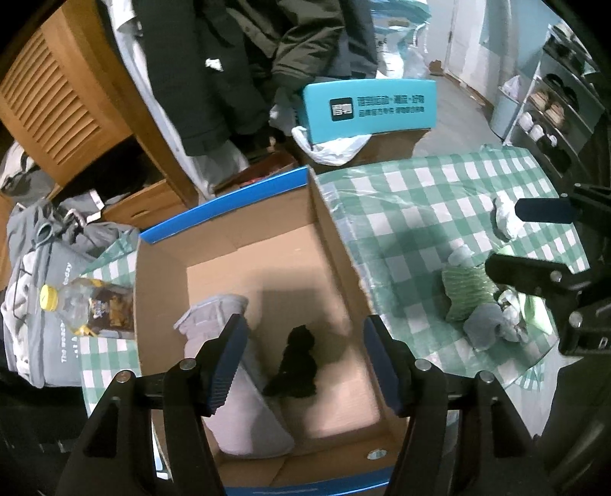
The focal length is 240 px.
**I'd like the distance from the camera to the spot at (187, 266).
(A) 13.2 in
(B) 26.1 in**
A

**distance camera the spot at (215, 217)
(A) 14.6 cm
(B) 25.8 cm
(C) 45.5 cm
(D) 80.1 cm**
B

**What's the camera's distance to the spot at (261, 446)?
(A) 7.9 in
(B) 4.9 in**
A

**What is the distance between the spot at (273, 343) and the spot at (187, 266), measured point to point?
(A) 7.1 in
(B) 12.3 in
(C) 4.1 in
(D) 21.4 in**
A

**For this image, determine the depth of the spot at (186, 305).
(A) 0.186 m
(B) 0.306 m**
B

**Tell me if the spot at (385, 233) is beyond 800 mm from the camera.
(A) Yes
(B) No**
B

